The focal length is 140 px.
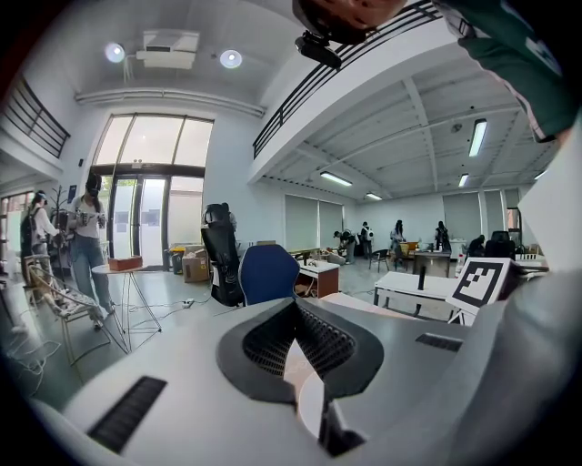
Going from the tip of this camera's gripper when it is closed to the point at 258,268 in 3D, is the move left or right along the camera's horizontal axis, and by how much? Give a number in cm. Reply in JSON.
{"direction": "left", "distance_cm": 23.8}

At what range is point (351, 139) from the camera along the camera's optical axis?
2.076m

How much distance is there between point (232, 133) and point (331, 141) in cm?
282.4

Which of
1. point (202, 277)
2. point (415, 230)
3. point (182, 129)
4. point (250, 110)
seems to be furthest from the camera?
point (415, 230)

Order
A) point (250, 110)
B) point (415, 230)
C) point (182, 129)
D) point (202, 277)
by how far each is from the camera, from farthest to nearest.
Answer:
point (415, 230), point (250, 110), point (182, 129), point (202, 277)

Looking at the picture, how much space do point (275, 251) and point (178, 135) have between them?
4.268 m

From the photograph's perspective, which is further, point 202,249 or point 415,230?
point 415,230

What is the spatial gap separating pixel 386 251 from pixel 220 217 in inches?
165.96

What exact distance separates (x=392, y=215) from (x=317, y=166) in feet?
12.684

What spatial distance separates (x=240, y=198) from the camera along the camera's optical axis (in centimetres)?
339.3

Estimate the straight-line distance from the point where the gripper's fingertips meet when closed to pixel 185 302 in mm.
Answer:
2019

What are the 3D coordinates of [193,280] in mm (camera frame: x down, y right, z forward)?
(914, -1866, 2161)

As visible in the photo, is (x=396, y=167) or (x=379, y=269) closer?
(x=396, y=167)

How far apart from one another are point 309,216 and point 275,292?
13.532 ft

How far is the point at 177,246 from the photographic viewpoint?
9.002ft

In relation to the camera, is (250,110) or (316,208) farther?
(316,208)

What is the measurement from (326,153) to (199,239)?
140.68 inches

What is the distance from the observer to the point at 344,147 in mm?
2347

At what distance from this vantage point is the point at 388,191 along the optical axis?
444.8cm

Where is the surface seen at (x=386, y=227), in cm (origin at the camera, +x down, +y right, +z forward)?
(-16.5, 375.3, 492.4)

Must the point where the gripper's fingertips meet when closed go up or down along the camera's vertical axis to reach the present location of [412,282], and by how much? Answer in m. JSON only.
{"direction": "down", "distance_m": 0.351}

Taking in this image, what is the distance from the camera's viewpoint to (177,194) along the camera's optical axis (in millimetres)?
2739

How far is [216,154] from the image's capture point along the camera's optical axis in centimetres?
300.9

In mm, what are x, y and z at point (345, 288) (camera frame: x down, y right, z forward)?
(1175, 1074, 2612)

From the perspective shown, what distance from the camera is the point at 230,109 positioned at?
9.790 ft

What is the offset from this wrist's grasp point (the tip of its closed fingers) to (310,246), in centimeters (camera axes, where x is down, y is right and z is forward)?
(45.1, 61.9, 473.1)

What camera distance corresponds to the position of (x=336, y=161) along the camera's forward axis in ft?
8.535
